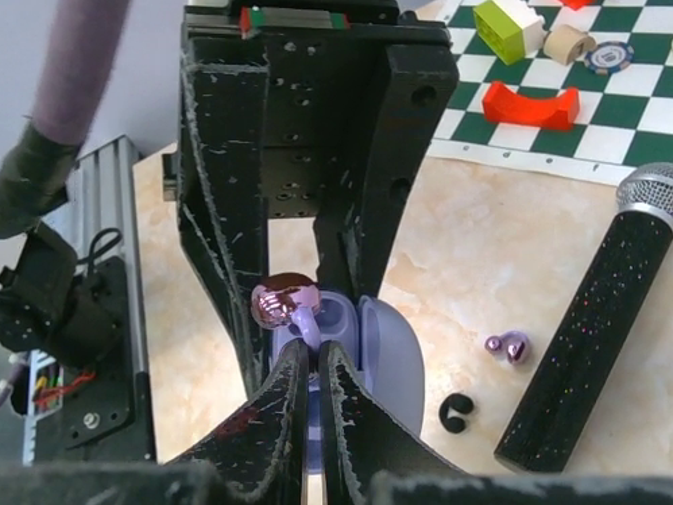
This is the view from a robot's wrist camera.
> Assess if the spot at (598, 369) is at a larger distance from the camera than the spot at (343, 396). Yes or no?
yes
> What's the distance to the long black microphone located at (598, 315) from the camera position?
358 mm
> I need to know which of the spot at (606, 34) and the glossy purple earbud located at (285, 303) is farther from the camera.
the spot at (606, 34)
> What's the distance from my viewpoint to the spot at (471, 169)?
510 mm
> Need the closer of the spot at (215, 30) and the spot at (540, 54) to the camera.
the spot at (215, 30)
